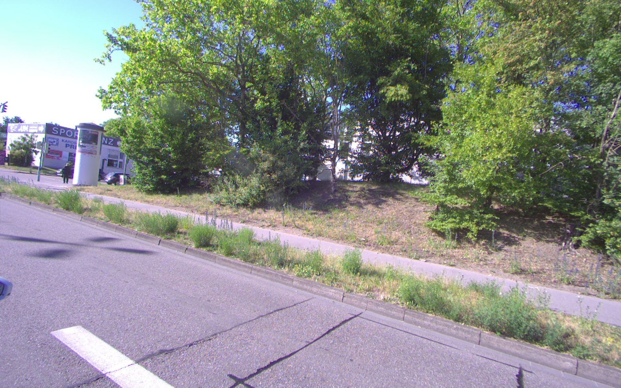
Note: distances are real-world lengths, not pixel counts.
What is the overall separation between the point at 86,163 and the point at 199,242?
18465 millimetres

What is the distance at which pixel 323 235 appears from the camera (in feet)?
34.6

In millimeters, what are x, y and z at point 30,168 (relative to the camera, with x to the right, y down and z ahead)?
(-38267, -4511, 43386)

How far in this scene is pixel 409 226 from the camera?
10895 mm

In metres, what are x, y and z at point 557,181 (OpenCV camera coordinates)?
(7.10, -0.60, 9.24)

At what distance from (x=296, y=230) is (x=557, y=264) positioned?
733 centimetres

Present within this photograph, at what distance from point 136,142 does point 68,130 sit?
4132cm

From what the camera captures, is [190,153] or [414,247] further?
[190,153]

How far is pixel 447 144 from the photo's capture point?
11316 mm

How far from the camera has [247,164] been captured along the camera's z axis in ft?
47.3

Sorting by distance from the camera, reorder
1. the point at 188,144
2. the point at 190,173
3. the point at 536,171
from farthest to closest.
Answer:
1. the point at 190,173
2. the point at 188,144
3. the point at 536,171

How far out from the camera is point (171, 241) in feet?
25.7

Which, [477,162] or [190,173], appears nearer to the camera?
[477,162]

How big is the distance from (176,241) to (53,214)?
238 inches

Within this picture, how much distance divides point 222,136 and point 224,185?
2241 mm

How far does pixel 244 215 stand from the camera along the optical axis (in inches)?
484

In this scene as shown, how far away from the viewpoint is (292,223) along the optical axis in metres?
11.9

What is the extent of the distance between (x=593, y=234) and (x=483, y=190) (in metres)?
2.74

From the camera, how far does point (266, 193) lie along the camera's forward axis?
14250 mm

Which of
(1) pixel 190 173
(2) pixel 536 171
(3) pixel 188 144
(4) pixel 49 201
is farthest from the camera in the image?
(1) pixel 190 173

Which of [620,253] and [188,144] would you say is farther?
[188,144]

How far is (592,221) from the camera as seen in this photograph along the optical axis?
28.5 feet

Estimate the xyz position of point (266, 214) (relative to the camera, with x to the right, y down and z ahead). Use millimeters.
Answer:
(-1846, 464, 13108)
